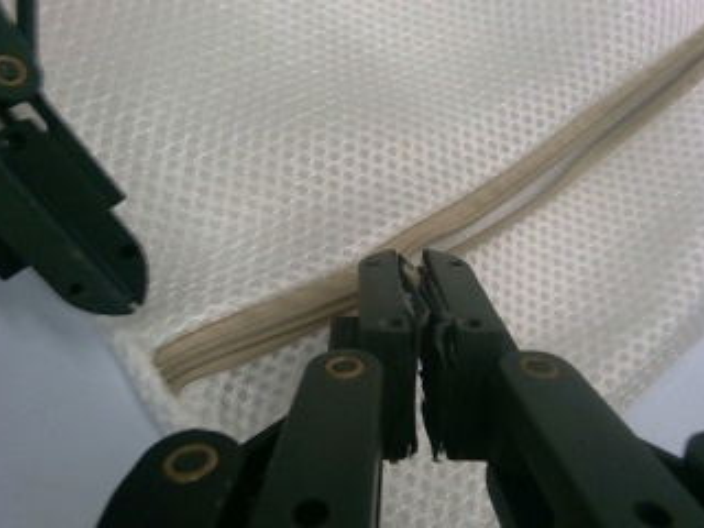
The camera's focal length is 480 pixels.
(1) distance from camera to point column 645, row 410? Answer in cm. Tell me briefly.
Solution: Looks like 13.4 cm.
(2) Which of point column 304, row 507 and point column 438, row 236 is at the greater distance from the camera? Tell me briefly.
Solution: Point column 438, row 236 is further.
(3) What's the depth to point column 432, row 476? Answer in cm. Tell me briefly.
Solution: The depth is 9.6 cm.
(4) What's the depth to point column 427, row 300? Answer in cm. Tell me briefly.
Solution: That's 8.4 cm.
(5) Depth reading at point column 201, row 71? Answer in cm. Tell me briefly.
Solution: Around 13.0 cm.
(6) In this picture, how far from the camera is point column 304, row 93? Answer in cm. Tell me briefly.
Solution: It's 13.4 cm away.
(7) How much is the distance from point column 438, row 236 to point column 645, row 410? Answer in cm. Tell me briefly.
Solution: It comes to 8.0 cm.
